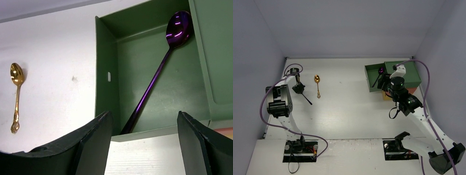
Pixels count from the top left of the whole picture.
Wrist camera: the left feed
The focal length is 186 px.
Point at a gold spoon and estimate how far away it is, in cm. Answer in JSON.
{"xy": [17, 74], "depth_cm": 52.7}
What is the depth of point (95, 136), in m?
0.102
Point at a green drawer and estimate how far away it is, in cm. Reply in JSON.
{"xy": [104, 71], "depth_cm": 26.1}
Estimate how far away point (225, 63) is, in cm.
18.9
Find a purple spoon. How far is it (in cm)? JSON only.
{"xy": [178, 29], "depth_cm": 26.9}
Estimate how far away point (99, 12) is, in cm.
56.6
